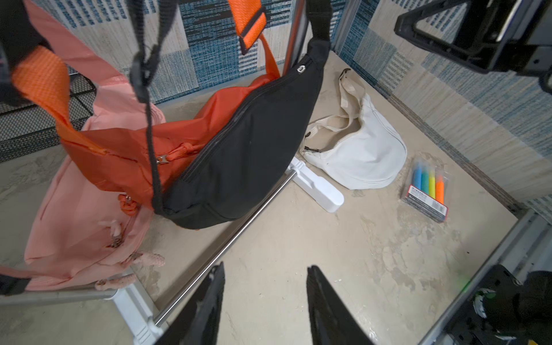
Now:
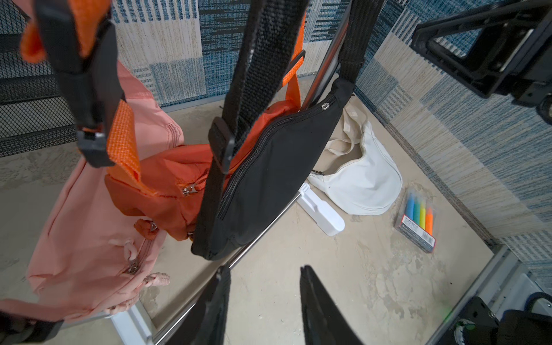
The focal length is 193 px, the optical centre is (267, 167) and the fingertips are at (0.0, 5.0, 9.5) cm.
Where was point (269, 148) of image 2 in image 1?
[248, 121]
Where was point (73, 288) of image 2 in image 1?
[55, 260]
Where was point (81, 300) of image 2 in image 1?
[61, 268]
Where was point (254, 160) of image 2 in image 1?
[230, 132]
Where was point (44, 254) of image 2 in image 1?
[39, 237]
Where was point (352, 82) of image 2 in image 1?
[326, 40]
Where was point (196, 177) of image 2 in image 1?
[168, 150]
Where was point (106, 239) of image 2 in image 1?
[97, 222]
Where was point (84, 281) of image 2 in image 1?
[67, 254]
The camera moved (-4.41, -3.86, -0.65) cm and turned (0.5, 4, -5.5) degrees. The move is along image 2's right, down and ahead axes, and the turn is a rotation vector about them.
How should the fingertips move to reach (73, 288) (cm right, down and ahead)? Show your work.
In image 1: (55, 260)
Lens distortion: small
Without the rotation = (55, 260) rotated by (-0.5, -4, 5.5) degrees = (13, 247)
Parallax in x = 13 - 73 = -60 px
Pixels from centre = 13 - 267 = -254 px
Depth = (focal length * move right - pixels from centre * move ahead) / parallax = (193 * (-4.41) - (-254) * (-0.65)) / (-60) = (-851.13 - 165.1) / (-60) = -1016.23 / (-60) = 16.9 cm
Right of the camera: about -17.0 cm
Down from the camera: about 10.0 cm
Offset = (right, down, depth) - fingertips = (-17.0, 10.0, 16.9) - (0.0, 5.0, 9.5) = (-17.0, 5.0, 7.4) cm
Between the fingers? no
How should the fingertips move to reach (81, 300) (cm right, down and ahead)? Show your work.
In image 1: (61, 268)
Lens distortion: small
Without the rotation = (61, 268) rotated by (-0.5, -4, 5.5) degrees = (19, 256)
Parallax in x = 19 - 81 = -62 px
Pixels from centre = 19 - 267 = -248 px
Depth = (focal length * move right - pixels from centre * move ahead) / parallax = (193 * (-4.41) - (-248) * (-0.65)) / (-62) = (-851.13 - 161.2) / (-62) = -1012.33 / (-62) = 16.3 cm
Right of the camera: about -15.7 cm
Down from the camera: about 10.5 cm
Offset = (right, down, depth) - fingertips = (-15.7, 10.5, 16.3) - (0.0, 5.0, 9.5) = (-15.7, 5.5, 6.8) cm
Between the fingers? no
